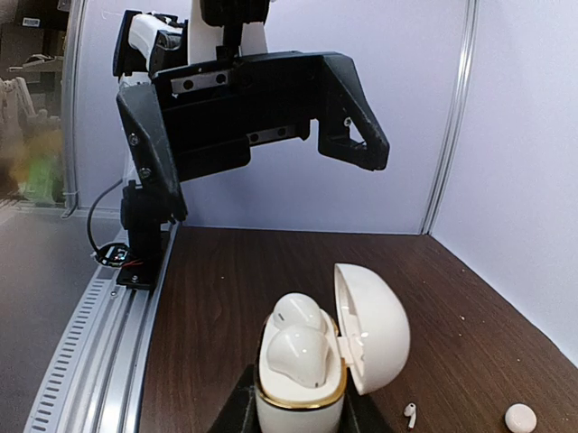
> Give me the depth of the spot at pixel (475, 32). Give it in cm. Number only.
66.9
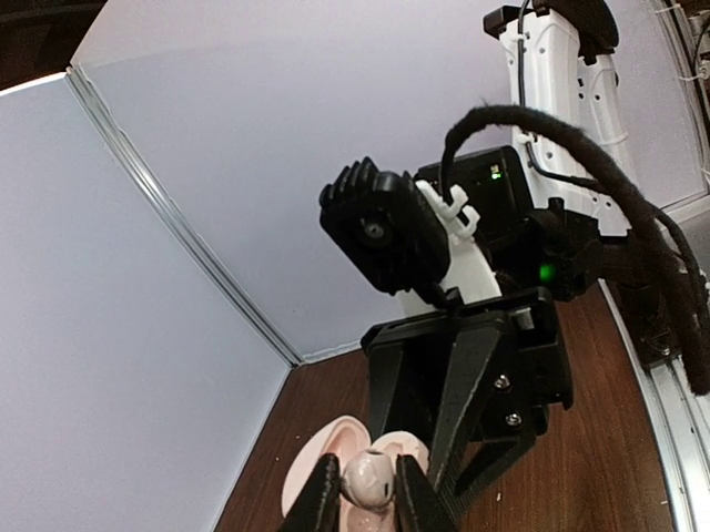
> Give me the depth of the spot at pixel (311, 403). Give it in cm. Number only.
72.3
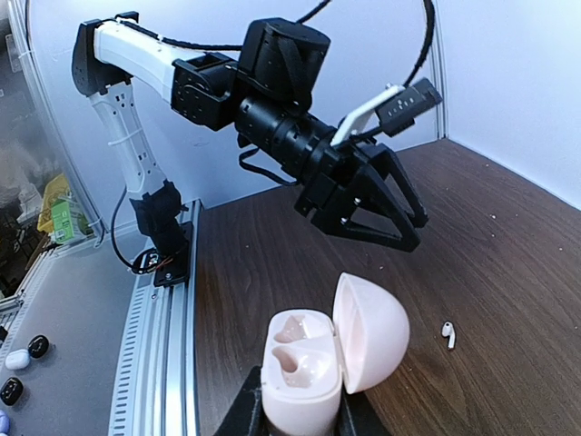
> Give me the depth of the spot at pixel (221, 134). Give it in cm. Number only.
71.0
